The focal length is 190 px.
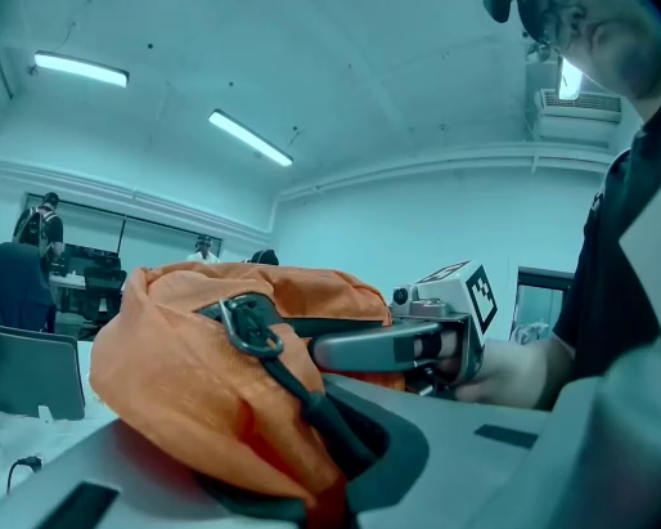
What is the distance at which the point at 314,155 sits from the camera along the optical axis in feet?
9.38

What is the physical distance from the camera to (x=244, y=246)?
11.733 feet

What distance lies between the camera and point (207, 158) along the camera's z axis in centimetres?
259.7

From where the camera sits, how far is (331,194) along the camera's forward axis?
300.8 centimetres

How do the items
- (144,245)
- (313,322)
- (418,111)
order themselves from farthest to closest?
(144,245) > (418,111) > (313,322)

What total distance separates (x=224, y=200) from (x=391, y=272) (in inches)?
109.31

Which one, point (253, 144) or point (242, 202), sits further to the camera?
point (242, 202)

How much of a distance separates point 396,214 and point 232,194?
8.493 ft

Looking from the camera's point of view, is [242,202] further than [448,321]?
Yes

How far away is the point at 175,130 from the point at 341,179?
2653 millimetres

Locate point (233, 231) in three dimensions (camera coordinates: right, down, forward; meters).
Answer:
(-1.711, -0.620, 3.172)

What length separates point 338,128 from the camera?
2.37m

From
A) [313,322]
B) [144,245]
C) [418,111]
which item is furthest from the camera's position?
[144,245]

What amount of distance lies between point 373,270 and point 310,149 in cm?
204.0

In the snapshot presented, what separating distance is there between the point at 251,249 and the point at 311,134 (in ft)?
7.69

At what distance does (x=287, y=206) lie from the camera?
135.77 inches

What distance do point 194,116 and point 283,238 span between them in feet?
7.72

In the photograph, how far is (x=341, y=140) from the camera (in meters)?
2.57

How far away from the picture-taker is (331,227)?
9.387ft

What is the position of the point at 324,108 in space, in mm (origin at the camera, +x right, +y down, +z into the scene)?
(-18, -1964, 2116)

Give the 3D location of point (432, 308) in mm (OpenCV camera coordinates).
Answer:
(90, 37, 161)

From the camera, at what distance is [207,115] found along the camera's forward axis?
78.61 inches
